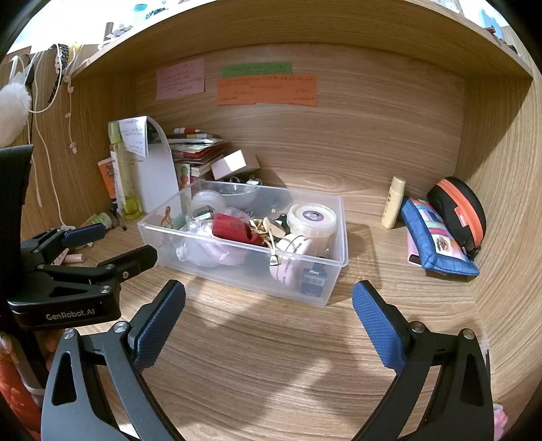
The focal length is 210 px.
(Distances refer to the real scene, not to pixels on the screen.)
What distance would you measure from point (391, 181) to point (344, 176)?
103 mm

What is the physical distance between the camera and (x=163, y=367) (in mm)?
155

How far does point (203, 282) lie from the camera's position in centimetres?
26.2

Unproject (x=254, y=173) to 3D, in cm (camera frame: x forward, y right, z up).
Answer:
(44.6, -2.8, 11.3)

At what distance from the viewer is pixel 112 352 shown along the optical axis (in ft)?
0.157

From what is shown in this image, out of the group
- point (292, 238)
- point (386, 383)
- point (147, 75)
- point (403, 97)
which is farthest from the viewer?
point (147, 75)

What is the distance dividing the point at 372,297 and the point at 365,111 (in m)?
0.362

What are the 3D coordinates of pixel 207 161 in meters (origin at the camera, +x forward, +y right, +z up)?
(0.381, -0.116, 0.124)

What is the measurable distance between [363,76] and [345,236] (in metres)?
0.304

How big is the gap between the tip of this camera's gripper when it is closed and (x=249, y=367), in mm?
107

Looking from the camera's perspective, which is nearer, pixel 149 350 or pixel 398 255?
pixel 149 350

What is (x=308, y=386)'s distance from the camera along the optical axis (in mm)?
148

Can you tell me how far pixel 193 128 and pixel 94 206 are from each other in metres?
0.308

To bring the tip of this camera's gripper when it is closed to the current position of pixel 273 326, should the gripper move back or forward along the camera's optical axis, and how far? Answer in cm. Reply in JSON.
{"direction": "forward", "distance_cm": 7.9}

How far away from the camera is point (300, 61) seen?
30.0cm

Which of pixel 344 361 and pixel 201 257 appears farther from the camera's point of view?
pixel 201 257

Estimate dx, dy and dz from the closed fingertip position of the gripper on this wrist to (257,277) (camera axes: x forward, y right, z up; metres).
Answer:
(0.103, -0.012, -0.023)

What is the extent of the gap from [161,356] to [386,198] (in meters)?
0.464

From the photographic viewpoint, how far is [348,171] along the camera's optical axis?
388mm

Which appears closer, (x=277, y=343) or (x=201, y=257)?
(x=277, y=343)

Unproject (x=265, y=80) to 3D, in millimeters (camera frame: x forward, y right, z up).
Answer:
(337, -4, 283)

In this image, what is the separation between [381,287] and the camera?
0.248 metres

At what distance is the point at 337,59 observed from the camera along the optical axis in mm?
278

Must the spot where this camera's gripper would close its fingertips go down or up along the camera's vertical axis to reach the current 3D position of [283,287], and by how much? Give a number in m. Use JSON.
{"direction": "down", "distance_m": 0.033}

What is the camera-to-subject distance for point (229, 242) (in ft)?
0.697

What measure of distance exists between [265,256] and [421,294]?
0.232 metres

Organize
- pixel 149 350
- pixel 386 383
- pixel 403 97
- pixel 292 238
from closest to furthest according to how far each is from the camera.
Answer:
pixel 149 350 < pixel 386 383 < pixel 292 238 < pixel 403 97
